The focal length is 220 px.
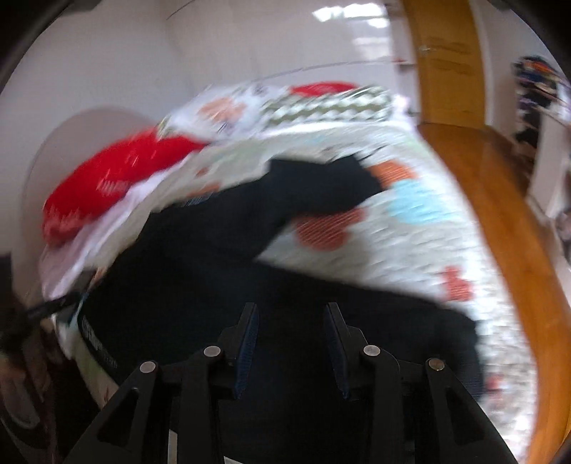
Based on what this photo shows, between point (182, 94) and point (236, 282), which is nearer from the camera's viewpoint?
point (236, 282)

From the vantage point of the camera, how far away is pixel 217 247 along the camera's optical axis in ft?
0.849

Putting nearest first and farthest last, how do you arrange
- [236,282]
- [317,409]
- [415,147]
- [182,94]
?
[317,409] → [236,282] → [415,147] → [182,94]

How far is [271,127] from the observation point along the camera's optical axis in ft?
2.085

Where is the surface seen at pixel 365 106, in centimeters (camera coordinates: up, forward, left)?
(41.3, 49.2, -22.2)

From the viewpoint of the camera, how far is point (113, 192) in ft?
2.155

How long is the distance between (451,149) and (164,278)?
7.278 ft

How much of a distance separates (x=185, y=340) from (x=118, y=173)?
818 mm

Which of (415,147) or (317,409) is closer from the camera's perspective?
(317,409)

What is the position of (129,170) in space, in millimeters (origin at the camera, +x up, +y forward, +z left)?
(324, 654, 611)

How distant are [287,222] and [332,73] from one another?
2011 mm

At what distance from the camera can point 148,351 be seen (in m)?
0.182

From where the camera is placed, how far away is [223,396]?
65 mm

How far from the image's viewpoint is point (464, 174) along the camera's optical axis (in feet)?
3.663

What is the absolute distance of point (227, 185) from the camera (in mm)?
428

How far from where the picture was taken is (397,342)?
14.5 centimetres

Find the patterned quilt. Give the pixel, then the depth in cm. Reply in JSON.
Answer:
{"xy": [421, 243], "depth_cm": 20.4}

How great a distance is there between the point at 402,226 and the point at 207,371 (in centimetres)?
23.5
